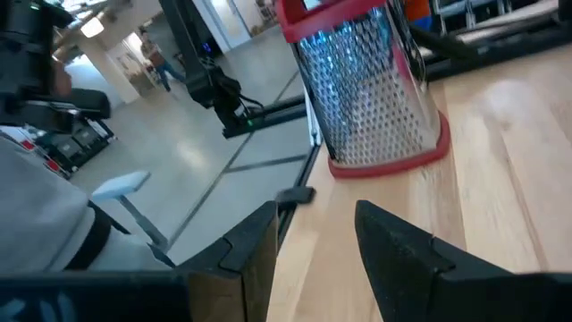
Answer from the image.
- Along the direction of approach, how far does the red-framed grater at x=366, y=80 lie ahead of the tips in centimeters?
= 21.7
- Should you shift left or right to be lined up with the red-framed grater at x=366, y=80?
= right
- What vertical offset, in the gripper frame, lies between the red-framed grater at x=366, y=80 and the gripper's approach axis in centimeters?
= 2.9 up
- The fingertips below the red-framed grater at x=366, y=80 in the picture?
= yes
